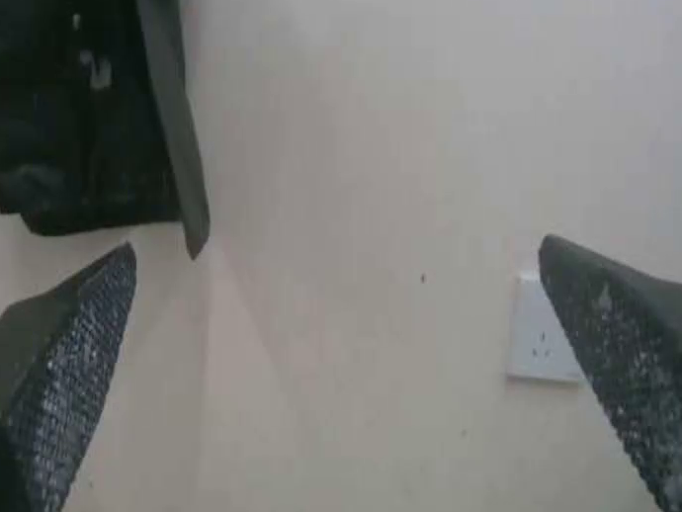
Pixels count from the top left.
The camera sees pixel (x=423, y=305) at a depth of 56 centimeters.
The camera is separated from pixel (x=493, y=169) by 55 centimeters.
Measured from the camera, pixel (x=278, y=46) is 49 centimeters away.
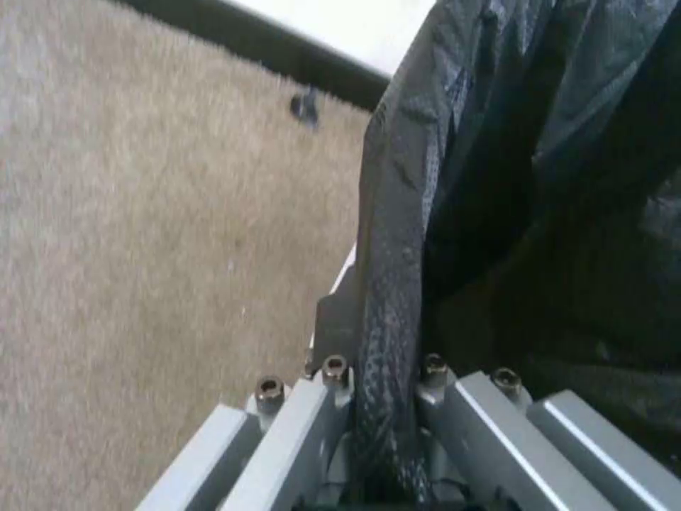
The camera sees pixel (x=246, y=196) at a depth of 42 centimeters.
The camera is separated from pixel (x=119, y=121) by 39 centimeters.
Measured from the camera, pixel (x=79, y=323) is 32 centimeters away.
